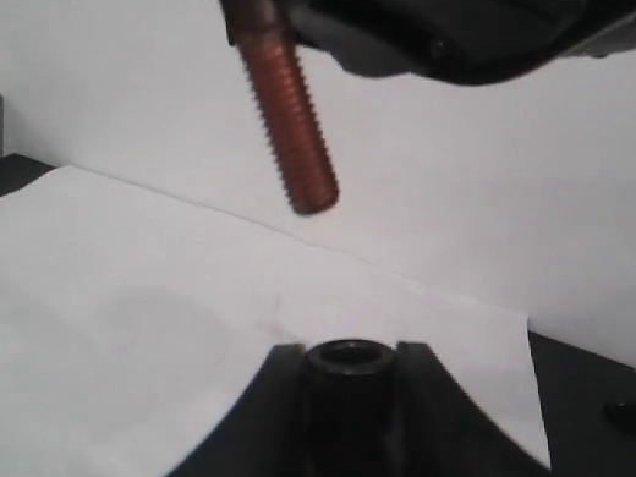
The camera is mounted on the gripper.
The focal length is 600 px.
From the viewpoint of this photo, the short black sleeve near x=349, y=454 is eleven centimetres away.
From the viewpoint of this photo, the spot at x=626, y=197 is fifty-eight centimetres away.
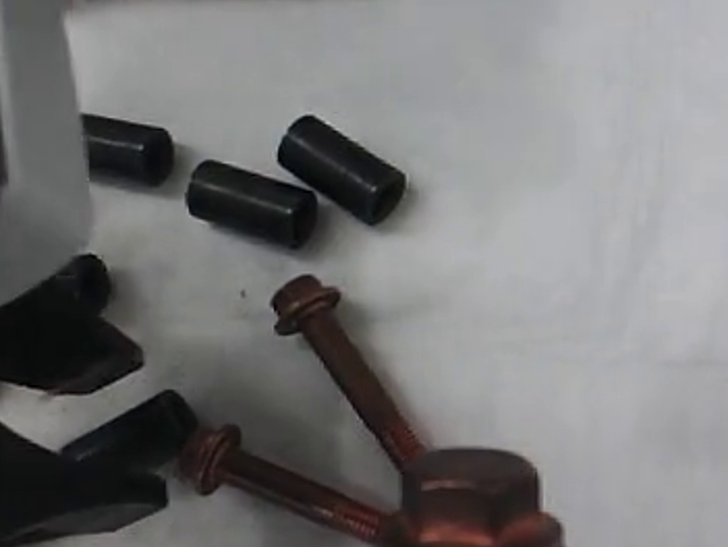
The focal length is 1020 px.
From the viewpoint of this photo, the held bolt near x=476, y=510 is ten centimetres away.
From the viewpoint of this photo, the spot at x=320, y=23 is thirty-one centimetres away.
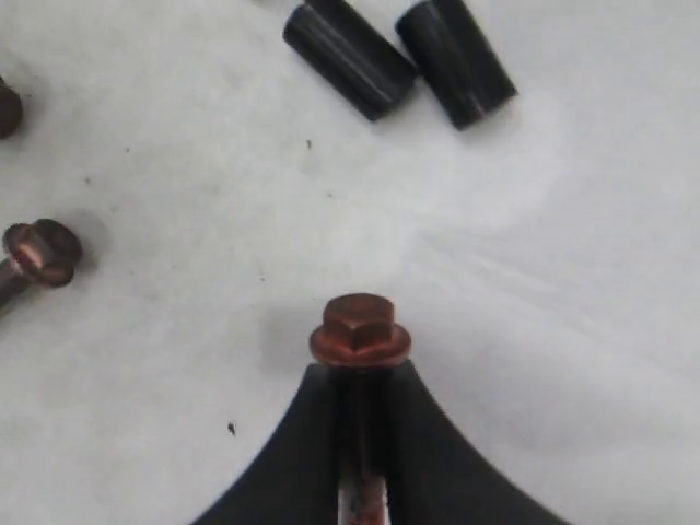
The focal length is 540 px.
From the viewpoint of this photo, the spot at x=516, y=427 is eighteen centimetres away.
From the viewpoint of this photo, the bolt near x=360, y=328 is ten centimetres away.
